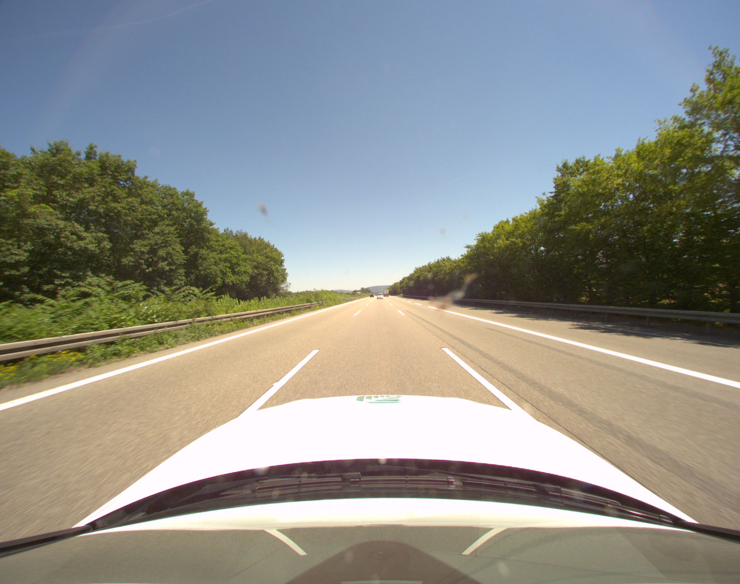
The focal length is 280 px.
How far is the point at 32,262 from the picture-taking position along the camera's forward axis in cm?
2823

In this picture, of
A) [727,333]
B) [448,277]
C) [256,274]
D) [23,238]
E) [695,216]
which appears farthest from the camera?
[256,274]

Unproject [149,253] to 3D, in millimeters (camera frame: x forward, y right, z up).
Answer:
(35876, -29291, 4746)

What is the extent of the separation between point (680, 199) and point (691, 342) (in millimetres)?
9115

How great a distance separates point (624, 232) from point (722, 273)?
3833 mm

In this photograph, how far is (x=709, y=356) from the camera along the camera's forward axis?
241 inches

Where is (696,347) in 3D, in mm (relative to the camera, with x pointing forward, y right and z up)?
(7040, 8166, -1441)

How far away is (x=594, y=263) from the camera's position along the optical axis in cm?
1657

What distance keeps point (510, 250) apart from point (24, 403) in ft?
91.9

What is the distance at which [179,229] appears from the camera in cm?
4341

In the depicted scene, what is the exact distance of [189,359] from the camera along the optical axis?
21.5 feet

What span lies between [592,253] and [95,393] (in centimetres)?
2272

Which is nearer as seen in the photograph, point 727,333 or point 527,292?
point 727,333

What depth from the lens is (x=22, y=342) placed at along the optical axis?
17.5 feet

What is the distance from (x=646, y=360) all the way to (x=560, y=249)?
15495mm

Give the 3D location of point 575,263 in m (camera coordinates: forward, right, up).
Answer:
(18.04, 13.06, 1.77)

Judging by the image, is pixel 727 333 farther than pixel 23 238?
No

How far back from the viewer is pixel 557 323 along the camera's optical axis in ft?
41.2

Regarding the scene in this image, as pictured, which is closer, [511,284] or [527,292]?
[527,292]

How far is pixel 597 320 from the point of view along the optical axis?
1379cm

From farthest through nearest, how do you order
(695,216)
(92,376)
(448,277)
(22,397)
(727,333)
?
(448,277), (695,216), (727,333), (92,376), (22,397)

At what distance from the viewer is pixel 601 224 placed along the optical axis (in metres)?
14.3

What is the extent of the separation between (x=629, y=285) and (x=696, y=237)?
3701 mm
